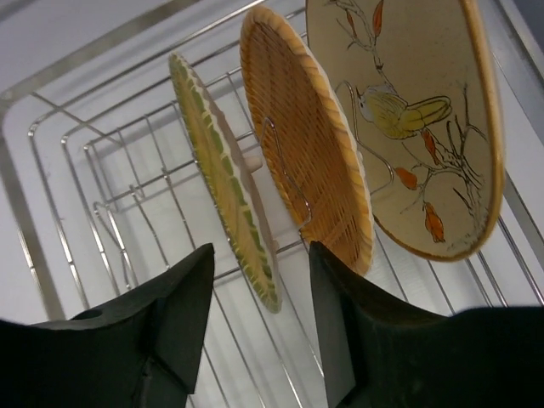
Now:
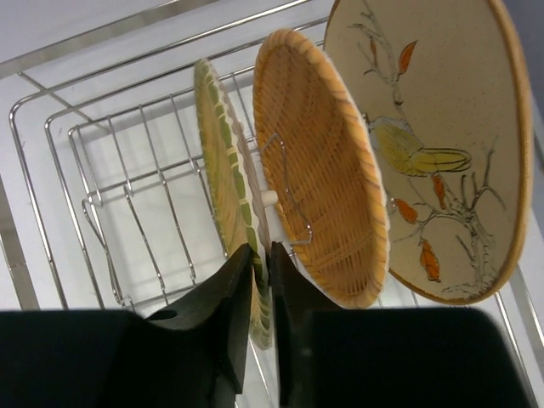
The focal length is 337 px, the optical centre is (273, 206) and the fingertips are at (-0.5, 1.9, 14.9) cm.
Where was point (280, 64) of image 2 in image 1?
[259, 47]
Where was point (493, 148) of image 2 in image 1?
[466, 82]
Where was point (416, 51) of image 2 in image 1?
[385, 8]
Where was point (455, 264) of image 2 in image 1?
[456, 219]
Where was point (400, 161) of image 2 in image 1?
[392, 126]
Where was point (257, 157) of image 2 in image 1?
[260, 152]
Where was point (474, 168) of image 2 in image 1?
[455, 110]
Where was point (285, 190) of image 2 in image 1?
[287, 177]
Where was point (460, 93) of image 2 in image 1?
[428, 37]
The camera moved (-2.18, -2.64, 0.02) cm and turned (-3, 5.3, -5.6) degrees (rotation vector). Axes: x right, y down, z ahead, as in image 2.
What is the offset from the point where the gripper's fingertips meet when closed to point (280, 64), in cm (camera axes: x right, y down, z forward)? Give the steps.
Same point in image 1: (259, 47)
Lens distortion: small
With the camera's turn undone = (259, 47) rotated by (3, -5.3, 5.6) degrees = (244, 22)
Shift in y = 22 - 64 = -42 px
Pixels from centre = 22 - 206 = -184 px
Depth = (focal length × move down - pixels from centre × move ahead) / shift = (337 × (-2.64) - (-184) × 0.02) / (-42) = (-889.68 - (-3.68)) / (-42) = -886 / (-42) = 21.1 cm
Right of the camera = (x - centre x) × depth / focal length = (280 - 273) × 21.1 / 337 = 0.4 cm
Down from the camera = (y - centre y) × depth / focal length = (64 - 206) × 21.1 / 337 = -8.9 cm
From the fingertips = (right, down, depth) - fingertips = (0.4, -8.9, 21.1) - (-0.5, 1.9, 14.9) = (0.9, -10.8, 6.2) cm
If I closed now, would that point be between the fingertips? no
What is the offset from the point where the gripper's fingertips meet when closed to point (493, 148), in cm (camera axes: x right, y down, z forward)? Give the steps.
Same point in image 1: (466, 82)
Lens distortion: small
With the camera's turn undone = (466, 82) rotated by (3, -5.3, 5.6) degrees = (441, 86)
Shift in y = 86 - 148 = -62 px
Pixels from centre = 86 - 206 = -120 px
Depth = (focal length × move down - pixels from centre × move ahead) / shift = (337 × (-2.64) - (-120) × 0.02) / (-62) = (-889.68 - (-2.4)) / (-62) = -887.28 / (-62) = 14.3 cm
Right of the camera ≈ 9.5 cm
Down from the camera ≈ -2.5 cm
From the fingertips = (right, down, depth) - fingertips = (9.5, -2.5, 14.3) - (-0.5, 1.9, 14.9) = (10.0, -4.4, -0.6) cm
If I closed now, would that point be between the fingertips? no
